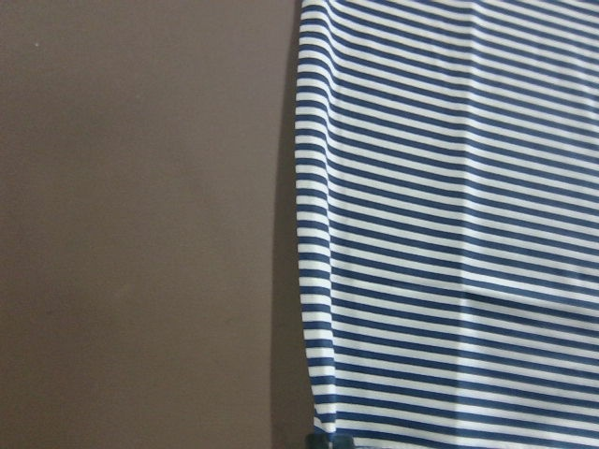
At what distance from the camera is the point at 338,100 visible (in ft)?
0.662

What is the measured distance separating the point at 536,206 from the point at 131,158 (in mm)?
189

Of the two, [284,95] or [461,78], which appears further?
[461,78]

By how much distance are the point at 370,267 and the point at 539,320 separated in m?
0.086

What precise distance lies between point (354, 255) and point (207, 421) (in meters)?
0.091

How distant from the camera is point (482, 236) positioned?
0.205m

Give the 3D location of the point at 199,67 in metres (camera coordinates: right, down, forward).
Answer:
(-0.044, -0.070, 0.190)

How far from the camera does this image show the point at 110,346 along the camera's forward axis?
6.75 inches

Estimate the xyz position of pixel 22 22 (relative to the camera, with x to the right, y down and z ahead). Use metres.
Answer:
(-0.117, -0.086, 0.182)

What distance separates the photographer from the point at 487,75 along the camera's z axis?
21.9cm

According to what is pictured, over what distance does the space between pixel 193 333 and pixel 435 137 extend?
0.465 ft

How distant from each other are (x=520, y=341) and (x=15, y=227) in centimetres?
22.2

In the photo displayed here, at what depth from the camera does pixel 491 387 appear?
193 millimetres

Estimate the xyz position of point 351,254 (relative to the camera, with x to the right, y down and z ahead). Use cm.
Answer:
(2.3, 1.2, 19.1)

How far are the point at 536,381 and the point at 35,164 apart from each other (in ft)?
0.776

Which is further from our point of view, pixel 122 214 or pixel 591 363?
pixel 591 363

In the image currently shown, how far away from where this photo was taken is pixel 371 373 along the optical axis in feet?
0.602

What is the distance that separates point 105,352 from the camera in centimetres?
17.1

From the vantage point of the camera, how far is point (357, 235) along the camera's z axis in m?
0.193

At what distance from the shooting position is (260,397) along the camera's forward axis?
0.177 meters
